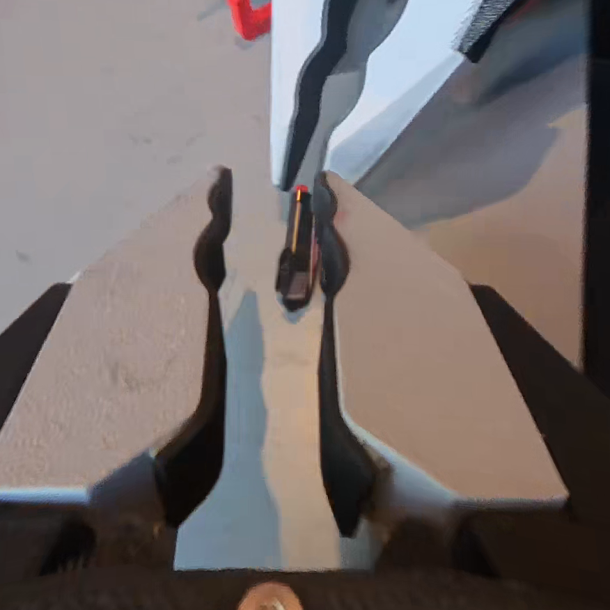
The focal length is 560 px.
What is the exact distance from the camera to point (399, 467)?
2.79 inches

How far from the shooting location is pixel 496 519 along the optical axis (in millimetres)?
67

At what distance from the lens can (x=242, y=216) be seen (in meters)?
0.202

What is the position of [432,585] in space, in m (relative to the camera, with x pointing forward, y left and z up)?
(0.057, -0.011, -0.025)

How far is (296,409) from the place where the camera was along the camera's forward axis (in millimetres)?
173

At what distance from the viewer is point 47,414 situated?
0.241 feet

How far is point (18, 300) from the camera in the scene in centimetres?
19.8

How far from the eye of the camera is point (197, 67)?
235 millimetres

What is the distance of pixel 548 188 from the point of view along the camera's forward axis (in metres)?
0.193

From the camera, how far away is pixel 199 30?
24.4 cm
